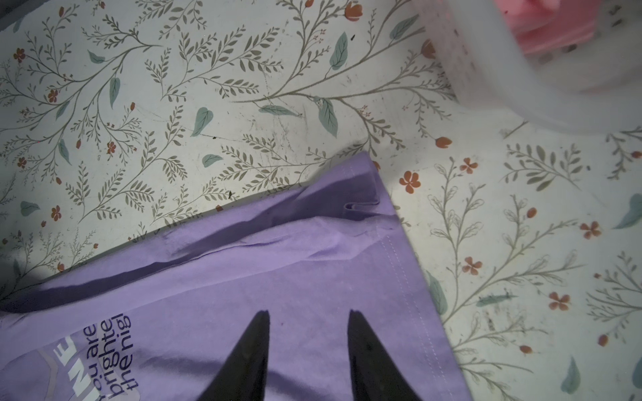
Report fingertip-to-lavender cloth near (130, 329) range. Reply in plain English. The lavender cloth is 26.3 centimetres away.
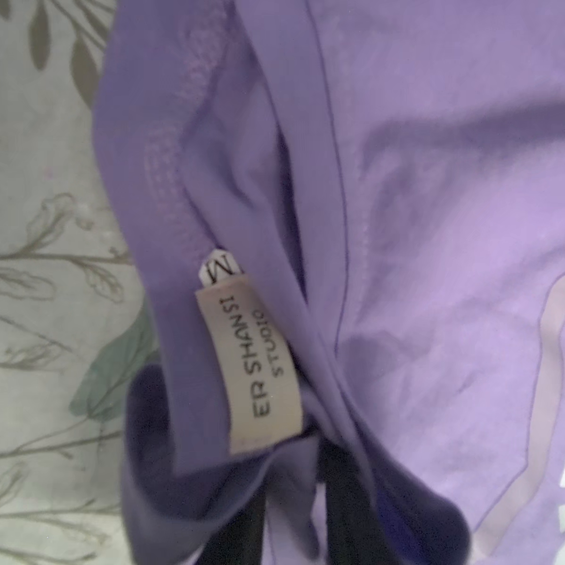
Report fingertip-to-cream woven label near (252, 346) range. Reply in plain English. The cream woven label near (252, 346) is 4.2 centimetres away.
